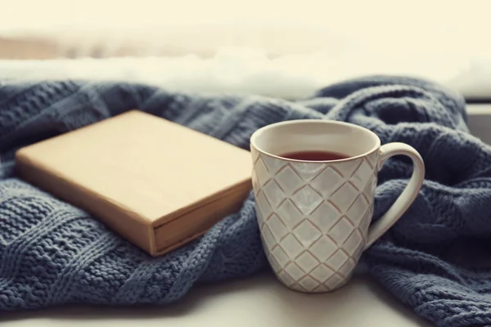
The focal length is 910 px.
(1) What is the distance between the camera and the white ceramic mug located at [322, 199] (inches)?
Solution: Depth: 23.6 in.
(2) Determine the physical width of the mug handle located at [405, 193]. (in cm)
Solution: About 3.2 cm.
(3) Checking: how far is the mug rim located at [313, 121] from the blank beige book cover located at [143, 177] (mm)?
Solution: Roughly 135 mm.
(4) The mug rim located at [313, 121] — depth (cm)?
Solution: Roughly 65.7 cm.
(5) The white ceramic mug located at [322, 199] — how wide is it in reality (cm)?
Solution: I'd say 10.4 cm.
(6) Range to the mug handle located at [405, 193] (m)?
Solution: Depth: 0.635 m.
